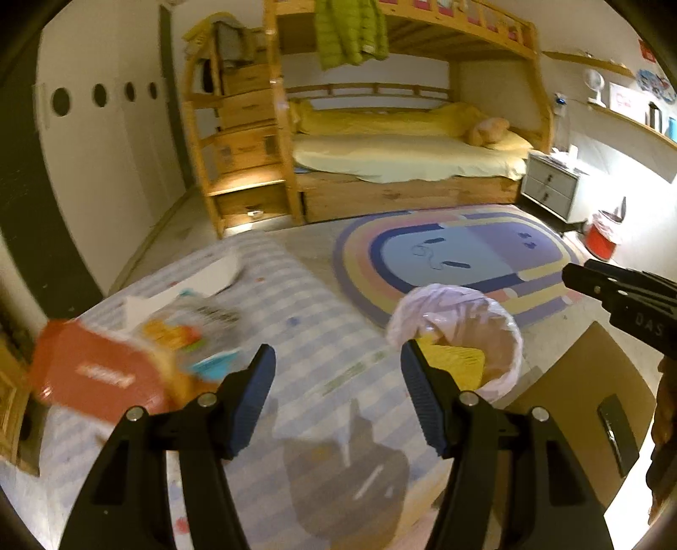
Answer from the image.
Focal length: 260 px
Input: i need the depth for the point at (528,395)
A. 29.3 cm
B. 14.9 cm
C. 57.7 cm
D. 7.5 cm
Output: A. 29.3 cm
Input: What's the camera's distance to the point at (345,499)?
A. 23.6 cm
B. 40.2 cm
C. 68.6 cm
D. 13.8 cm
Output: D. 13.8 cm
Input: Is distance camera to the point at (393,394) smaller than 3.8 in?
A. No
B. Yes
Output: A. No
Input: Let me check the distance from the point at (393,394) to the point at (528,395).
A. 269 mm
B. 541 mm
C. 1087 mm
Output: A. 269 mm
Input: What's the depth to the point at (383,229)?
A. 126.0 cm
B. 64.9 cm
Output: A. 126.0 cm
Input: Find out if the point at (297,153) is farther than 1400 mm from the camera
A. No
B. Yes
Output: A. No
